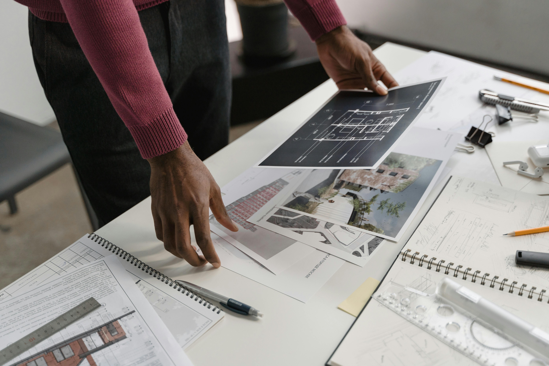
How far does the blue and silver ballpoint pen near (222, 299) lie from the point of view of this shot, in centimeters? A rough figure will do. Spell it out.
Sixty-four centimetres.

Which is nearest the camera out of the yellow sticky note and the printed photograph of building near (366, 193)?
The yellow sticky note.

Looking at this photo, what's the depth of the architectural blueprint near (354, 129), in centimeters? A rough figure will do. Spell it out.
Seventy-nine centimetres.

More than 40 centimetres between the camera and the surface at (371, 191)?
Yes.

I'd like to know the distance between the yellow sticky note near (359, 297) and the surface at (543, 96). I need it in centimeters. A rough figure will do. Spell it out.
Sixty-two centimetres.

